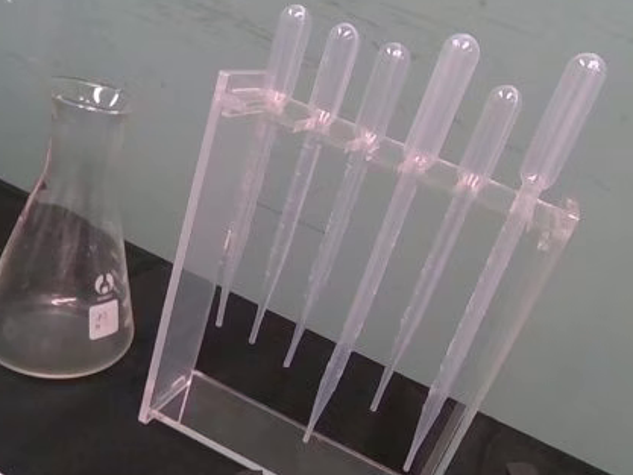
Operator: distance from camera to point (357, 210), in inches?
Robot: 26.4 inches
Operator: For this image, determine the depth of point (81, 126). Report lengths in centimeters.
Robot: 29.6 centimeters
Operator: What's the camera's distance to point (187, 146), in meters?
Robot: 0.770 meters
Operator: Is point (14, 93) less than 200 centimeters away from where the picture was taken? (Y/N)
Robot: Y
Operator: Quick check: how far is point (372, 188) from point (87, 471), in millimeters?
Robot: 447 millimeters
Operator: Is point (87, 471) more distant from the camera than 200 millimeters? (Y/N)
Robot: Y
